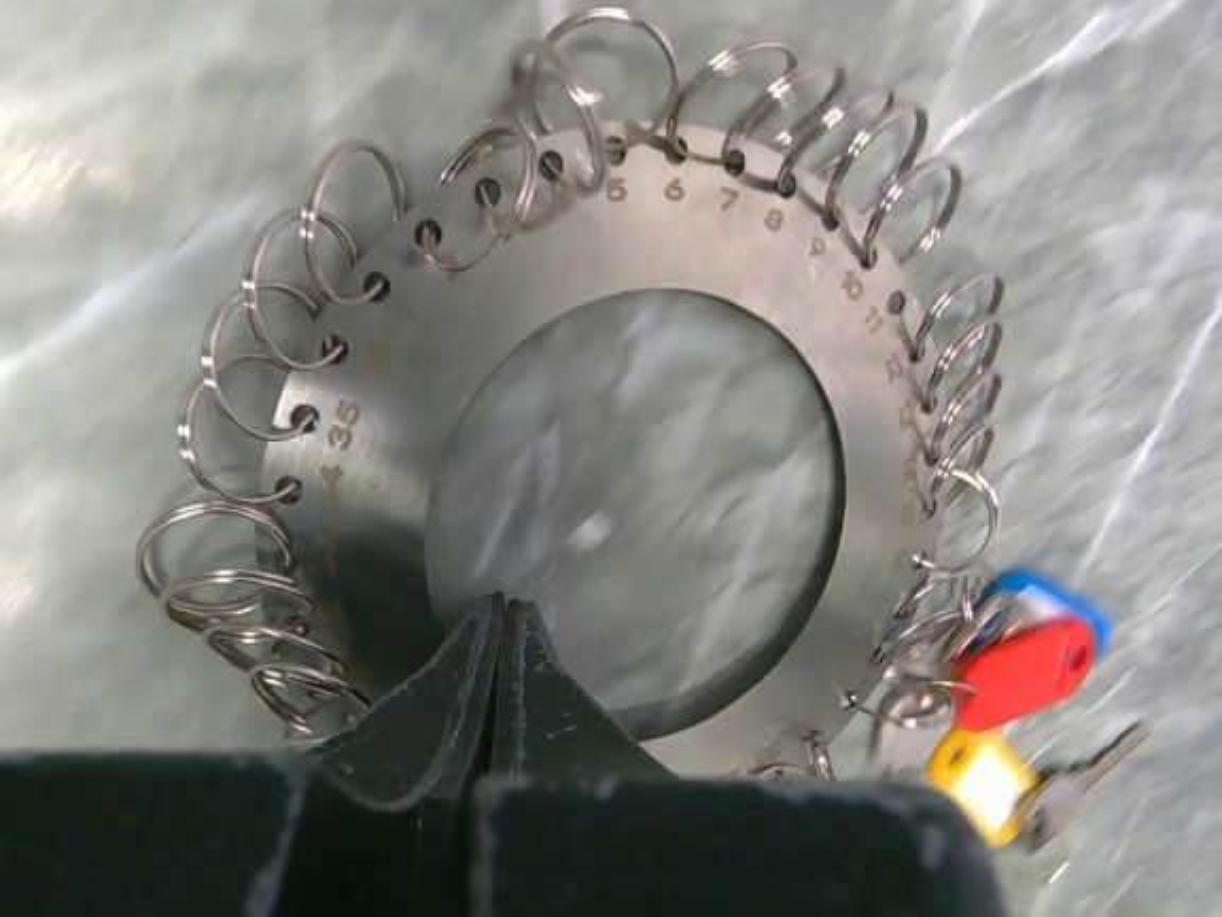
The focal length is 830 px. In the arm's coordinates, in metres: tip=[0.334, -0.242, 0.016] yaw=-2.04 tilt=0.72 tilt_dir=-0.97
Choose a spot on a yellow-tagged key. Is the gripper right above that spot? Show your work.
Yellow-tagged key: pixel (974, 765)
Where the gripper would land: (498, 604)
Gap right in the picture ≈ 0.129 m
Gap up in the picture ≈ -0.061 m
Picture right, in the arm's axes = (cos(yaw), sin(yaw)) = (cos(-2.04), sin(-2.04)) = (-0.452, -0.892)
Picture up, in the arm's axes = (-sin(yaw), cos(yaw)) = (0.892, -0.452)
Move = gap right * picture right + gap up * picture up = 0.129 * (-0.452, -0.892) + (-0.061) * (0.892, -0.452) = (-0.113, -0.087) m
Target = tip + move = (0.334, -0.242) + (-0.113, -0.087) = (0.221, -0.329) m
Length of the move = sqrt((-0.113)^2 + (-0.087)^2) = 0.143 m
Lined up (within 0.02 m)? 0.143 >= 0.02, so no
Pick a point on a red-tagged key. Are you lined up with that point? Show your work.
Red-tagged key: pixel (1017, 678)
Where the gripper would land: (498, 604)
Gap right in the picture ≈ 0.128 m
Gap up in the picture ≈ -0.033 m
Picture right, in the arm's axes = (cos(yaw), sin(yaw)) = (cos(-2.04), sin(-2.04)) = (-0.452, -0.892)
Picture up, in the arm's axes = (-sin(yaw), cos(yaw)) = (0.892, -0.452)
Move = gap right * picture right + gap up * picture up = 0.128 * (-0.452, -0.892) + (-0.033) * (0.892, -0.452) = (-0.087, -0.099) m
Target = tip + move = (0.334, -0.242) + (-0.087, -0.099) = (0.247, -0.341) m
Length of the move = sqrt((-0.087)^2 + (-0.099)^2) = 0.132 m
Lined up (within 0.02 m)? 0.132 >= 0.02, so no
